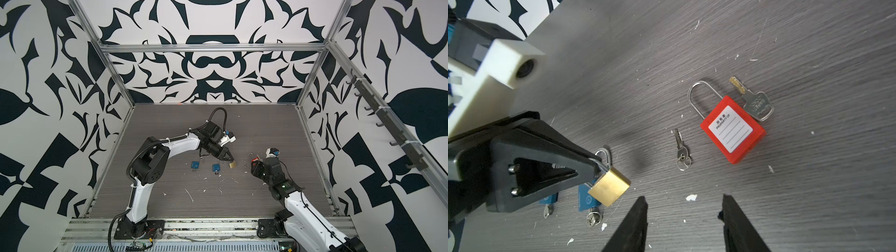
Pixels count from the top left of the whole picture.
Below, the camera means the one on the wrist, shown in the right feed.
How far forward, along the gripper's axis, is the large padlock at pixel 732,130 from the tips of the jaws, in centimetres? 6.4 centimetres
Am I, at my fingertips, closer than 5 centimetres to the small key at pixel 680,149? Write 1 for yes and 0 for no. 0
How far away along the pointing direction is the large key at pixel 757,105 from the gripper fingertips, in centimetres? 8.4 centimetres
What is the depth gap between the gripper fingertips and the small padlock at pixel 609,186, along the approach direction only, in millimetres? 64 millimetres
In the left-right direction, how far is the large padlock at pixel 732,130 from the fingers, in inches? 1.7 inches to the right
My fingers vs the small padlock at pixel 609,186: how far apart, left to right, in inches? 3.0 inches to the left
